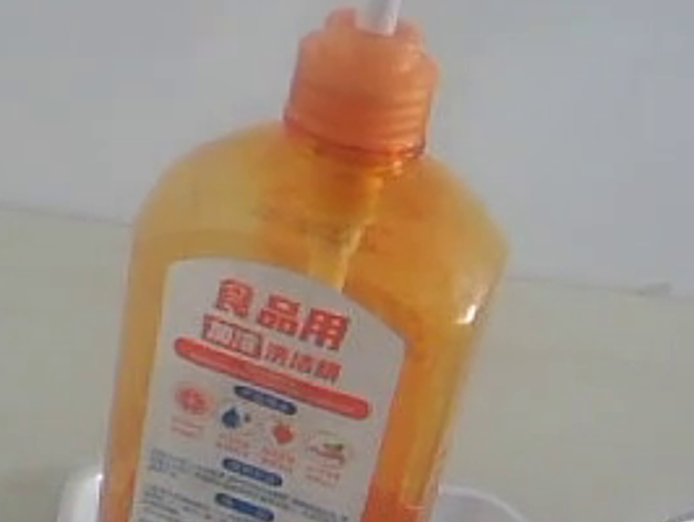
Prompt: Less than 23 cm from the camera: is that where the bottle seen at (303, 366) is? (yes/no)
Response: no

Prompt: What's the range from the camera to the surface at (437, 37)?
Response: 68.0 cm

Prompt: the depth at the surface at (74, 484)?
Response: 50.8 cm

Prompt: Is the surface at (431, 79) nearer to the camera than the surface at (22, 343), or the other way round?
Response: the surface at (431, 79)

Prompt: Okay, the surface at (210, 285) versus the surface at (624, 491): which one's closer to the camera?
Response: the surface at (210, 285)

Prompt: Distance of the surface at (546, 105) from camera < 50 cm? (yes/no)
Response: no

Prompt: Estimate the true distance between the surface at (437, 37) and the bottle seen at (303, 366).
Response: 39.6 cm

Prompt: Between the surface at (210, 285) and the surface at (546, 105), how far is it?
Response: 43.2 cm

